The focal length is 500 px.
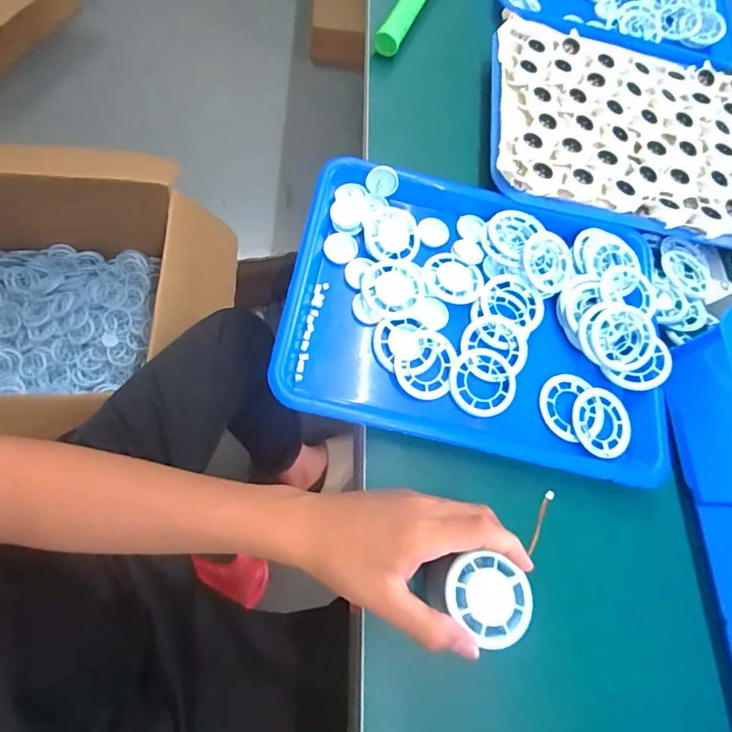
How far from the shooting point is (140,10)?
132.8cm

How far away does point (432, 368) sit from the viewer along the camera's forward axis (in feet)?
1.430

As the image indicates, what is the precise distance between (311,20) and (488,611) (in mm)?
1636

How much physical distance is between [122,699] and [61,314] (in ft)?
2.496

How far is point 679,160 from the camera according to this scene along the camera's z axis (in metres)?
0.534

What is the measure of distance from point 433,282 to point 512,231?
102mm

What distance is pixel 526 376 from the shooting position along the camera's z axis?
45.4 cm

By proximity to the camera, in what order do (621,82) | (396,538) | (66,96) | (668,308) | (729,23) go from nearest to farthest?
(396,538)
(668,308)
(621,82)
(729,23)
(66,96)

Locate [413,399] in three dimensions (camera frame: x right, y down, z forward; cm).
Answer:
(4.0, 2.5, 43.2)

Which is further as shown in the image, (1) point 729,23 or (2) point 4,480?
(1) point 729,23

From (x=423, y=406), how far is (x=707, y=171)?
42.0 cm

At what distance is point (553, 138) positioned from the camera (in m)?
0.509

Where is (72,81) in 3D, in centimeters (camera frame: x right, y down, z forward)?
(-86.0, -83.6, 131.5)

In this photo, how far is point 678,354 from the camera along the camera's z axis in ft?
1.508

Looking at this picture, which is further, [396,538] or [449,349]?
[449,349]

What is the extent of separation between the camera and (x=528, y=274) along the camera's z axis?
1.546 feet

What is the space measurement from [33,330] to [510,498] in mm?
982

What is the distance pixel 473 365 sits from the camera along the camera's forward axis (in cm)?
44.2

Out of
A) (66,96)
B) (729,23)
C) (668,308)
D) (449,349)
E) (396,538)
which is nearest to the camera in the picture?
(396,538)

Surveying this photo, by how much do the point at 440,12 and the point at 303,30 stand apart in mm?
1096

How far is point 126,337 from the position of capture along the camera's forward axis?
39.38 inches

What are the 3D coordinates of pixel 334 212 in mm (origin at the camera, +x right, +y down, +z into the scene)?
(-30, -149, 459)

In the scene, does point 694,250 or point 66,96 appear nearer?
point 694,250
